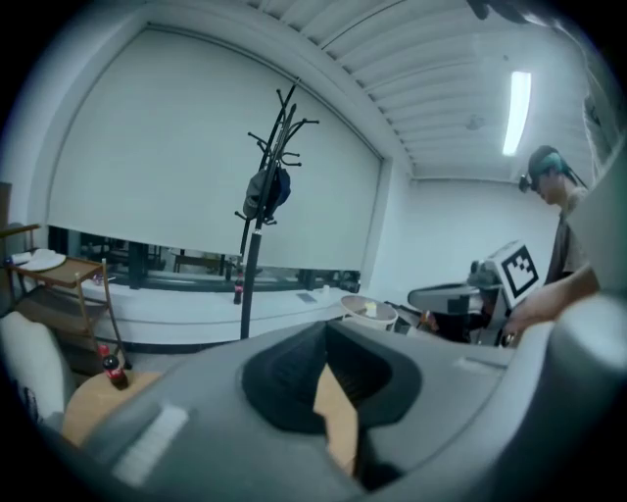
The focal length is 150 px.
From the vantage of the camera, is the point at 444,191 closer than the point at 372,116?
No

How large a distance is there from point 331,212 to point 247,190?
111.3cm

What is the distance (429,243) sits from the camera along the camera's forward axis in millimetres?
2481

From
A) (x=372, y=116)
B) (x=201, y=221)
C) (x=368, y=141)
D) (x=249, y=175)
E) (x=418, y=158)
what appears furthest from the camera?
(x=418, y=158)

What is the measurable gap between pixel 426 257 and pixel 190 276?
349.9cm

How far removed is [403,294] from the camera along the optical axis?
107.00 inches

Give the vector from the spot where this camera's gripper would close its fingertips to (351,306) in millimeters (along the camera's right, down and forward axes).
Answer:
(308, 599, 1411)

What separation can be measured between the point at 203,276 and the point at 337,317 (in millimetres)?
1593

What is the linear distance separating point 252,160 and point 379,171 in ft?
6.63

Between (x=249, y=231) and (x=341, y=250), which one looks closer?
(x=249, y=231)

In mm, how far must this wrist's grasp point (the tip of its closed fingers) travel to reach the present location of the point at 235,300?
1191

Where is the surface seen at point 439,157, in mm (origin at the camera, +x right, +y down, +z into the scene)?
(2076, -1578, 1971)

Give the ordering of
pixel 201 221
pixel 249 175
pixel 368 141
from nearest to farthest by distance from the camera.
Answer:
pixel 201 221, pixel 249 175, pixel 368 141

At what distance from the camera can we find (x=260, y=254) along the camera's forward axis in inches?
48.09

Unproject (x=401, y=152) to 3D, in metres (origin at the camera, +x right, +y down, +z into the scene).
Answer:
(1.350, -1.606, 2.104)

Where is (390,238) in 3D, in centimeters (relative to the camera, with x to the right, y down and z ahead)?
(116.7, -12.9, 239.5)

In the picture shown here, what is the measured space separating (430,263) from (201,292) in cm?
338.9

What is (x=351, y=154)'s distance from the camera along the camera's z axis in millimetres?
1744

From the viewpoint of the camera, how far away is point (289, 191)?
0.73 m

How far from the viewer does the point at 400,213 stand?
252.6 cm

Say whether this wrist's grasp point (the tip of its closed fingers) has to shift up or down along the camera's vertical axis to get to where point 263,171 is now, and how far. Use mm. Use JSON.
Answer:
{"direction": "up", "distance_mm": 454}

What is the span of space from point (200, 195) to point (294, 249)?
0.93m

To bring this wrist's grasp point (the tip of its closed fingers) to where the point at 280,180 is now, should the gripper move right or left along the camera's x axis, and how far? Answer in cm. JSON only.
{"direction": "left", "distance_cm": 21.3}

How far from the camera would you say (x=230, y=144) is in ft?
2.95

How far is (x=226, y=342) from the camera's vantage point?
911 mm

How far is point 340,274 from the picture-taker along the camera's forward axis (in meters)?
2.25

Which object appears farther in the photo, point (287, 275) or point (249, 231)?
point (287, 275)
